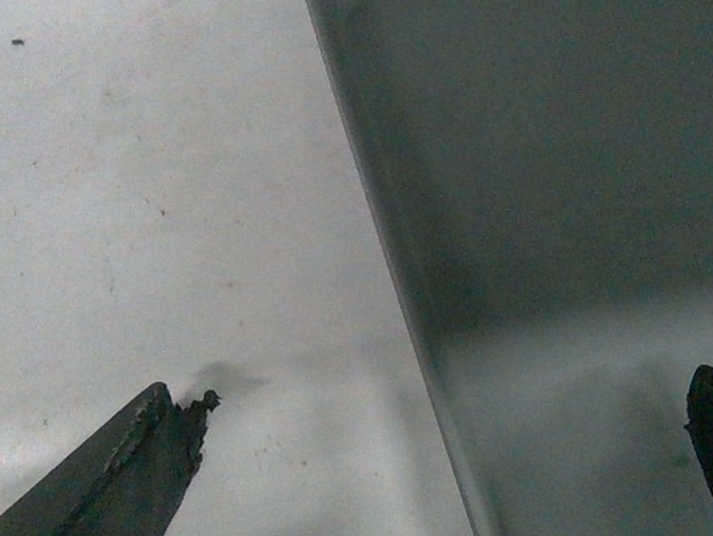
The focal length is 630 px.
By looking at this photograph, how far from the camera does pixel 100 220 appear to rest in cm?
12.9

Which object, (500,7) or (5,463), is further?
(500,7)

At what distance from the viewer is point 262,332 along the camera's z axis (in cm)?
11.6

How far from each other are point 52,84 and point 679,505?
0.515 ft

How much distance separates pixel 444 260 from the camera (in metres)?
0.120

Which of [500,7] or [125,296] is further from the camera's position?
[500,7]

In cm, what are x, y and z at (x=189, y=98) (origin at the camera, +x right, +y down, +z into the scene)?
(-4.0, -4.0, 14.9)

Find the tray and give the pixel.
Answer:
(609, 151)

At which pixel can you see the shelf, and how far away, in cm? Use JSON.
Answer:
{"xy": [97, 151], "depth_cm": 13.9}

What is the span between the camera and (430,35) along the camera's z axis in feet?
0.500

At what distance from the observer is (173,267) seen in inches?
4.83

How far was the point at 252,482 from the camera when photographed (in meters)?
0.102

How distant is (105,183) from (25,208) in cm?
1.6

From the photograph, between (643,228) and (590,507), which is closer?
(590,507)

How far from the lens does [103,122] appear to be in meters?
0.144

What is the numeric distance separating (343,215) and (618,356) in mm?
61

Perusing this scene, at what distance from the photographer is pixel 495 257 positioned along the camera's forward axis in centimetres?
12.2

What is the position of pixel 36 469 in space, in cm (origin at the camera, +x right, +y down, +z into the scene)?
(-5.2, 3.3, 10.3)

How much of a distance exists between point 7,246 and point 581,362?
0.366ft
